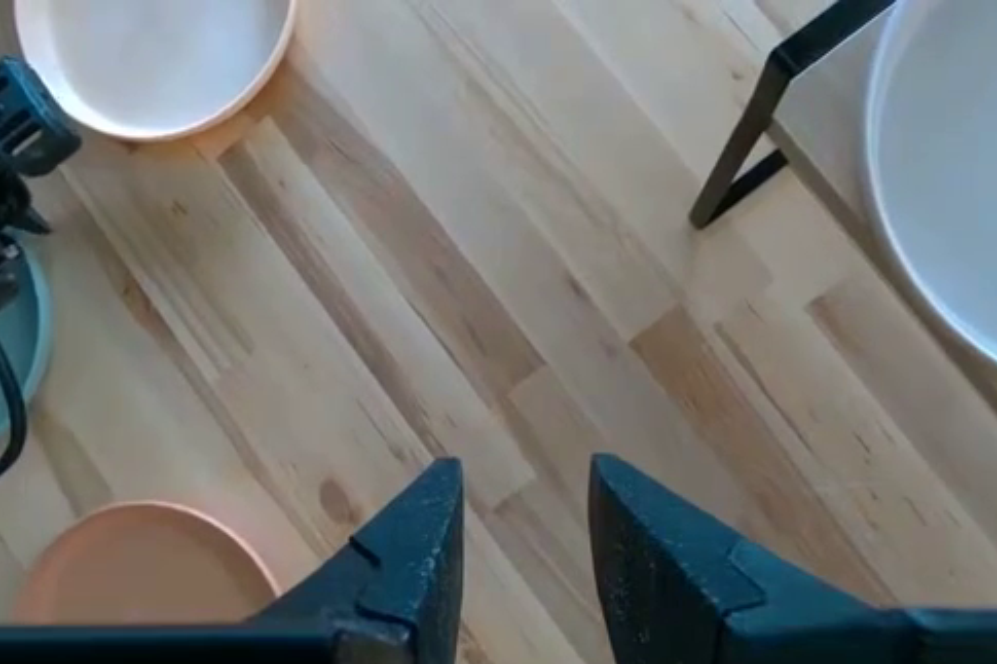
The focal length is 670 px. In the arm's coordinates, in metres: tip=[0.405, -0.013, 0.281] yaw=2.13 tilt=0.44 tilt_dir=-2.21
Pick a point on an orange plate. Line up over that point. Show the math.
Orange plate: at (149, 566)
Where the gripper would land: (566, 428)
Error right in the picture: about -0.261 m
Error up in the picture: about -0.089 m
Picture right, in the arm's axes = (cos(yaw), sin(yaw)) = (cos(2.13), sin(2.13)) = (-0.531, 0.848)
Picture up, in the arm's axes = (-sin(yaw), cos(yaw)) = (-0.848, -0.531)
Move = error right * picture right + error up * picture up = -0.261 * (-0.531, 0.848) + (-0.089) * (-0.848, -0.531) = (0.214, -0.174) m
New position = tip + move = (0.405, -0.013) + (0.214, -0.174) = (0.619, -0.187) m
Distance to move = sqrt(0.214^2 + (-0.174)^2) = 0.276 m
Lined up before moving (within 0.02 m)? 0.276 >= 0.02, so no
